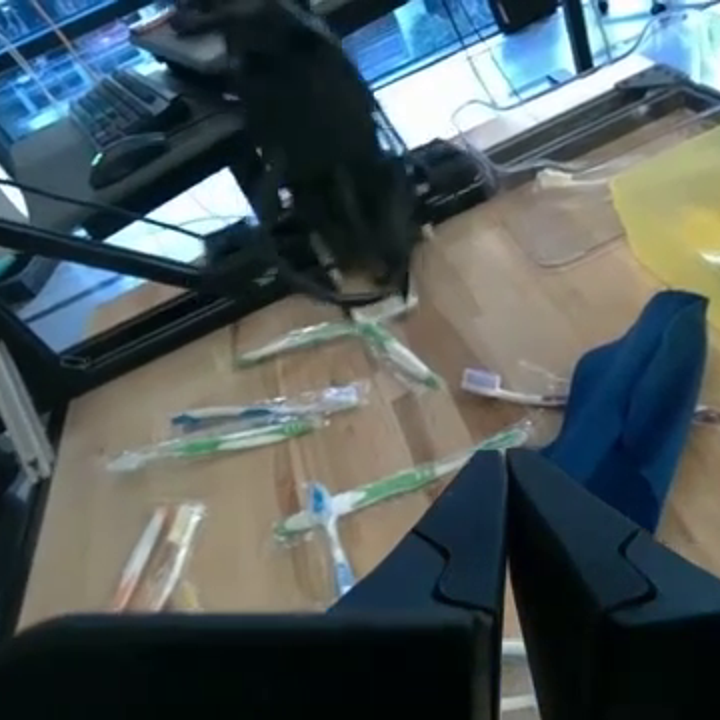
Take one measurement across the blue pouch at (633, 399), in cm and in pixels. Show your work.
Physical size ≈ 8.3 cm
Endpoints: (571, 379), (692, 419)
Size in the image = √((692 − 571)² + (419 − 379)²) = 127 px
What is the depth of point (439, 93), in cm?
323.9
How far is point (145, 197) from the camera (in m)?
0.927
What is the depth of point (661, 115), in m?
0.692
